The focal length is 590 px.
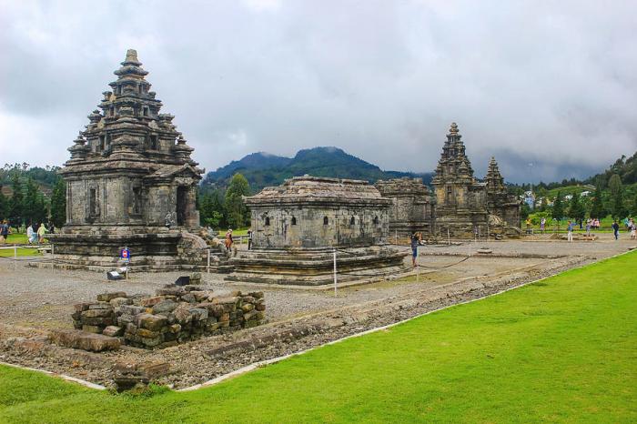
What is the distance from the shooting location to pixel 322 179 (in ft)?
70.8

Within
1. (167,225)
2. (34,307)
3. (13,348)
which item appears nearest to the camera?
(13,348)

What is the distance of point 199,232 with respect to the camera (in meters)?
28.4

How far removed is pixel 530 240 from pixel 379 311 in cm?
3741

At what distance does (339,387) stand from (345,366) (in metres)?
1.03

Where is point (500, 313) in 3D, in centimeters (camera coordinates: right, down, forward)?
(368, 206, 1205)

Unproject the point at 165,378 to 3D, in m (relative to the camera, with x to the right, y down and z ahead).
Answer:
(-1.95, 2.13, 7.57)

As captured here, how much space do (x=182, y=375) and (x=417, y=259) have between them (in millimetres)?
18131

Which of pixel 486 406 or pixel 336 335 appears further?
pixel 336 335

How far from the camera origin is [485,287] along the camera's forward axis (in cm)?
1650

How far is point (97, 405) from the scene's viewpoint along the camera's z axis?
21.7 feet

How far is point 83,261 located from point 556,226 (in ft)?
204

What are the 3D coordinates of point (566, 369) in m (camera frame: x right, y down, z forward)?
(3.15, 2.01, 7.55)

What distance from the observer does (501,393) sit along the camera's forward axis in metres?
6.70

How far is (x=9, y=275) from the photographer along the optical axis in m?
23.4

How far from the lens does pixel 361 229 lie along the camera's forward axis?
22000 millimetres

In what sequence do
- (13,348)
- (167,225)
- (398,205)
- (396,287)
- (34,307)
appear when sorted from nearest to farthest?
(13,348)
(34,307)
(396,287)
(167,225)
(398,205)

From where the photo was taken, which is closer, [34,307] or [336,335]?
[336,335]

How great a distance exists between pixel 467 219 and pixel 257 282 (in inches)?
1310

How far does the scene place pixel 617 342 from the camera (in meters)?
8.85

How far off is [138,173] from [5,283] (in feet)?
29.1

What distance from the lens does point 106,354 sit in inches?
355

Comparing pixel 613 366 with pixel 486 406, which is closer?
pixel 486 406
